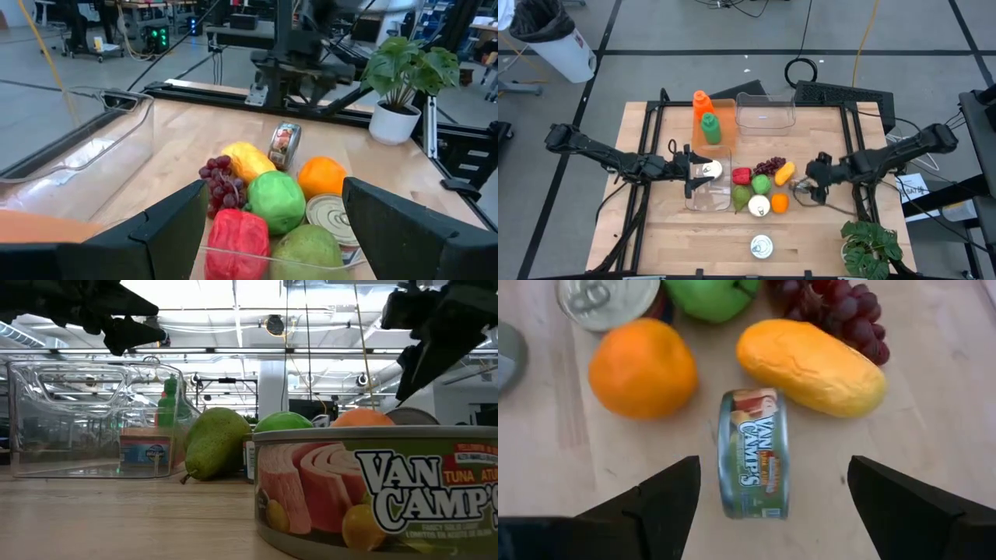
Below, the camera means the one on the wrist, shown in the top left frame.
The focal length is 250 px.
Aligning the claw with the food at pixel (274, 200) in the gripper's frame takes 1.7 centimetres to the right and 11.3 centimetres down.
Ignoring sideways offset, the food at pixel (274, 200) is ahead of the fingertips along the gripper's pointing direction by 16.4 centimetres.
